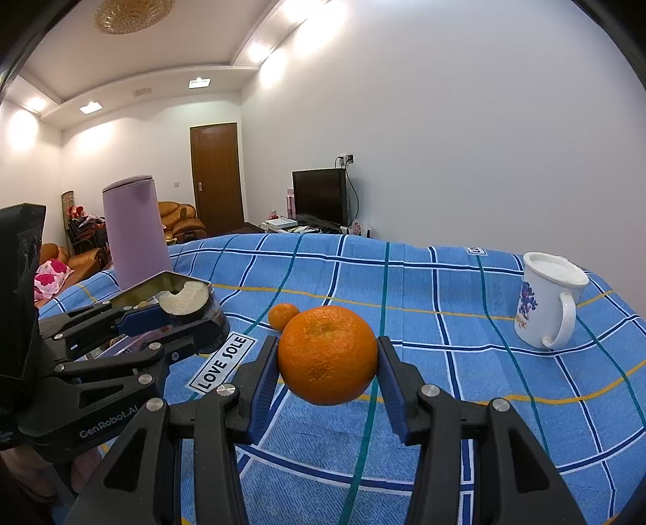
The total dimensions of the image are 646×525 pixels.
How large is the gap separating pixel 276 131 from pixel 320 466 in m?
3.237

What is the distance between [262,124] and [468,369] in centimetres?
366.0

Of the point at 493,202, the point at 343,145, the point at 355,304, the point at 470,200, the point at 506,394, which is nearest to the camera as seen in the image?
the point at 506,394

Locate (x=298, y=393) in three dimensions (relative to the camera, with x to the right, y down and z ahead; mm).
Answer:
(-12, 48, 97)

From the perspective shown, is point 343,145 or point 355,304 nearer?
point 355,304

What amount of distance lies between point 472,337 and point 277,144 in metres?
3.076

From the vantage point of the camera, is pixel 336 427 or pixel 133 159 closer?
pixel 336 427

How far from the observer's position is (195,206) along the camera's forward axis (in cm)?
378.5

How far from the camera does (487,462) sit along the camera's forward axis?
0.045 metres

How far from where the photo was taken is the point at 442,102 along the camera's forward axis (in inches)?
39.19

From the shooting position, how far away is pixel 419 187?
1336 mm

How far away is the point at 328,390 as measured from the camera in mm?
92

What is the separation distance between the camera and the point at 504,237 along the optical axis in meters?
0.980

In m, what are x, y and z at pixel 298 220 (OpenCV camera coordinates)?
(-0.271, -0.568, 2.370)

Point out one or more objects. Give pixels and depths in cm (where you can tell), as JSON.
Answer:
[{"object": "tall lilac cylindrical flask", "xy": [135, 234], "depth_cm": 36.3}, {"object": "small mandarin", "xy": [283, 315]}]

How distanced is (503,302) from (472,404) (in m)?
0.309

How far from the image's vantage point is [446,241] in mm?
1282

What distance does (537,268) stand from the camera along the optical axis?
20.5 cm
